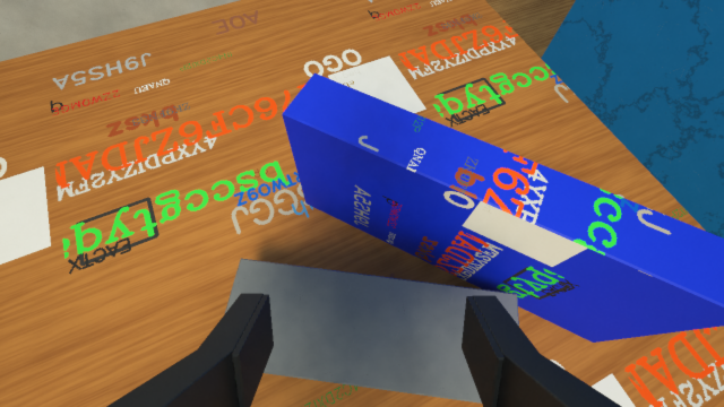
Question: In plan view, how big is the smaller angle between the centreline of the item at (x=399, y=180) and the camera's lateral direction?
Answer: approx. 27°

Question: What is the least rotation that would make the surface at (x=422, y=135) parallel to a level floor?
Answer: approx. 0°

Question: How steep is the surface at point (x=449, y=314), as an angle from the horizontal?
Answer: approx. 0°

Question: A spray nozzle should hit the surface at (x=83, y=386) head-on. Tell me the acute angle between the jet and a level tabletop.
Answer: approx. 90°

